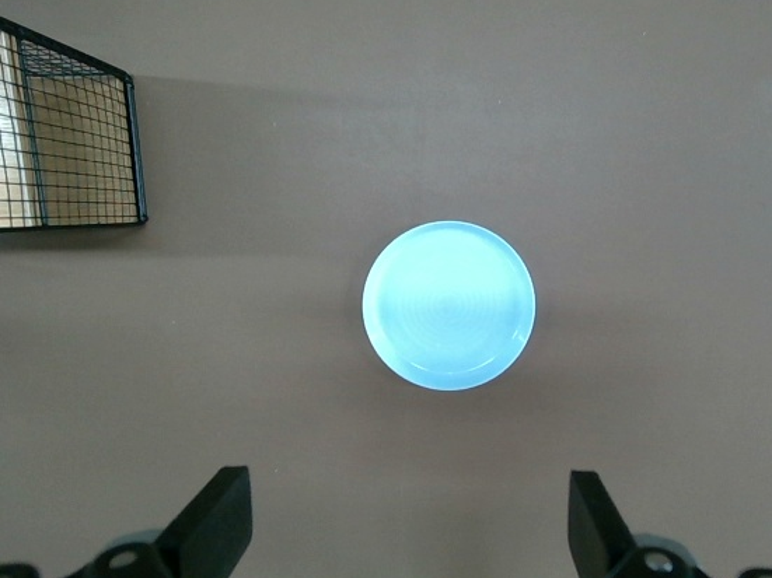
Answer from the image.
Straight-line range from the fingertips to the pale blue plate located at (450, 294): 43.7 centimetres.
